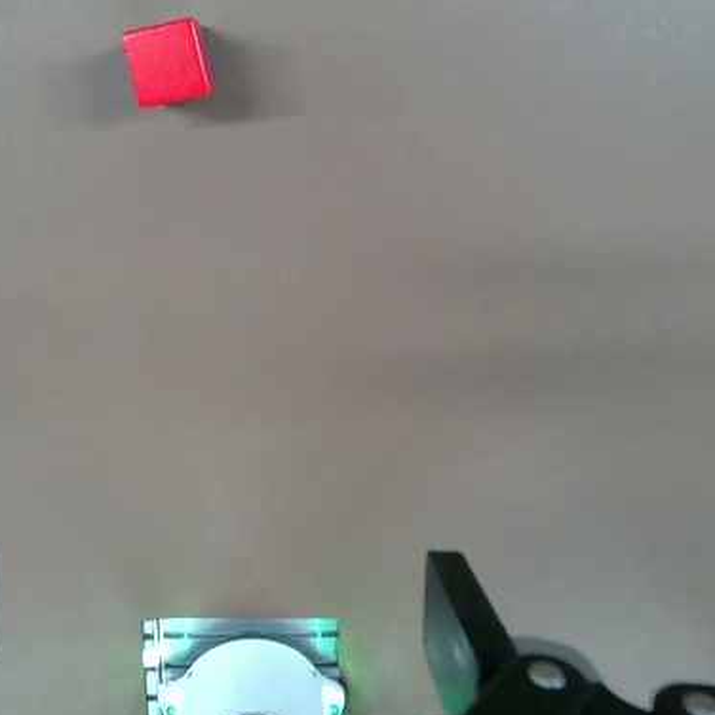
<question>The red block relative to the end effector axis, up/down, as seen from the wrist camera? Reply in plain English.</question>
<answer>Looking through the wrist camera, the vertical separation between the gripper's forward line and the red block is 18.4 cm up.</answer>
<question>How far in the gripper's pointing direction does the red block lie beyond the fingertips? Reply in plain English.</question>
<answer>The along-axis distance from the fingertips to the red block works out to 38.0 cm.</answer>
